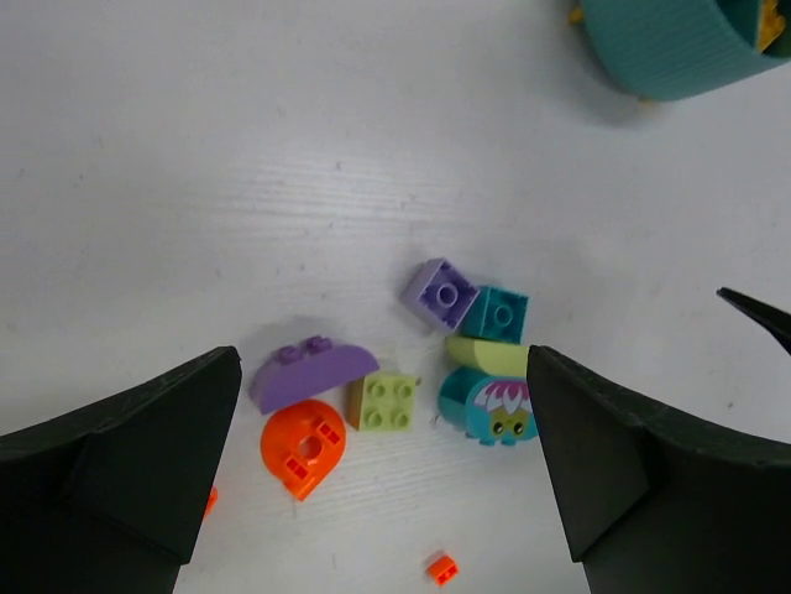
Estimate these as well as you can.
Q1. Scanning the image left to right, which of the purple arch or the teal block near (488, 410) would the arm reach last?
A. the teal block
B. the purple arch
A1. A.

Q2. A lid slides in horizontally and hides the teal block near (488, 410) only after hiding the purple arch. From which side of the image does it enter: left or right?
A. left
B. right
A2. A.

